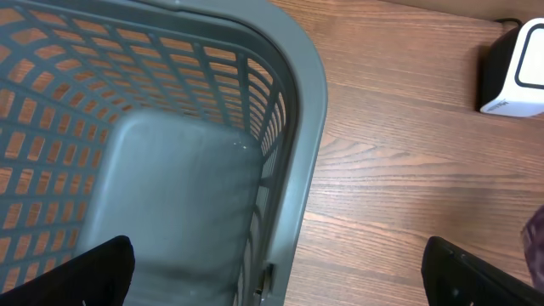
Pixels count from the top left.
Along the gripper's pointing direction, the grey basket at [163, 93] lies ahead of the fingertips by 25.8 centimeters.
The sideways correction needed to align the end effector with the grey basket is 13.2 centimeters to the left.
